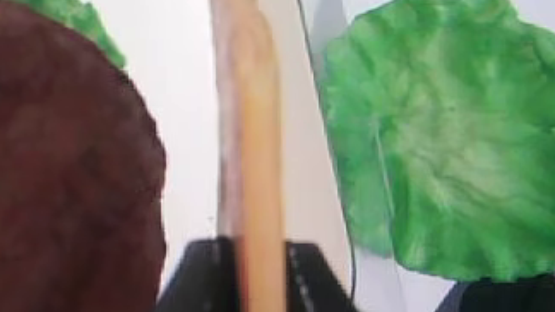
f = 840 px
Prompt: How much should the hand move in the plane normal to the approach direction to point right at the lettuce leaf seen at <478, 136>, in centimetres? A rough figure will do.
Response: right: 9 centimetres and down: 6 centimetres

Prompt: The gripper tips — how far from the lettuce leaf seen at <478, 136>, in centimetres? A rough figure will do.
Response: 21 centimetres

